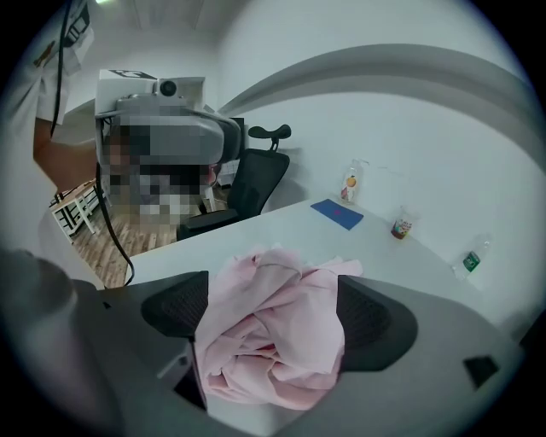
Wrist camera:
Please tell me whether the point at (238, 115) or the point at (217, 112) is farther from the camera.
The point at (217, 112).
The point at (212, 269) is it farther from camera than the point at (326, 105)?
No.
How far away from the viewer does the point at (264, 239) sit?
41.2 cm.
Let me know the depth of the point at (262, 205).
81.6 cm.
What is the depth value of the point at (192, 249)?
35.4 cm.
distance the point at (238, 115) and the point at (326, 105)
137.7 cm.
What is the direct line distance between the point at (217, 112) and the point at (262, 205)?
215.0 cm.
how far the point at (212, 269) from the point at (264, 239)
17.8 cm.
